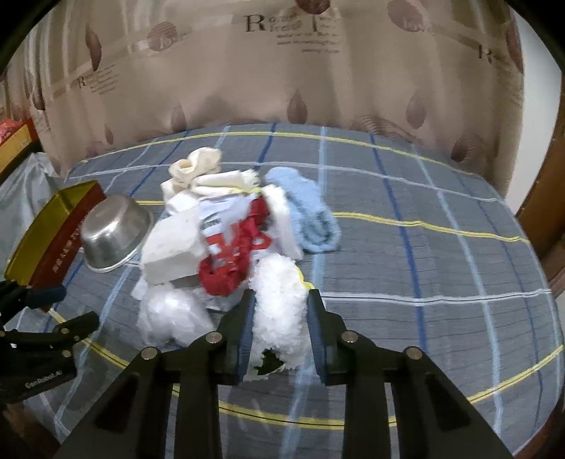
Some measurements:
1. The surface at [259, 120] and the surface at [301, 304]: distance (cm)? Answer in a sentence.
I'd say 43.2 cm.
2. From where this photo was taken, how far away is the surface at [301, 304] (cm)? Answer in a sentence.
The camera is 11.5 cm from the surface at [301, 304].
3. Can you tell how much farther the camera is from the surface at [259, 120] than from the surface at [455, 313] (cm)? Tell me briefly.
Approximately 28.2 cm.
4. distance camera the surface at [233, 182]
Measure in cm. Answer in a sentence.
The depth is 23.0 cm.
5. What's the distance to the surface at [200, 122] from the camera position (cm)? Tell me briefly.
Approximately 44.5 cm.
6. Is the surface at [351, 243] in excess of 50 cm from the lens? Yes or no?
no
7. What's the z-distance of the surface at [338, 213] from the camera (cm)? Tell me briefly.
Maybe 25.7 cm.
